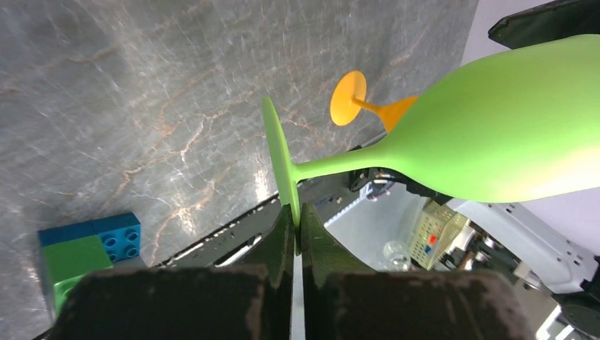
Which has the larger distance to the camera, the spot at pixel (x=82, y=37) or the spot at pixel (x=361, y=154)?
the spot at pixel (x=82, y=37)

whats closer to the camera the spot at pixel (x=494, y=67) or the spot at pixel (x=421, y=13)
the spot at pixel (x=494, y=67)

what depth is the spot at pixel (x=453, y=128) at
13.3 cm

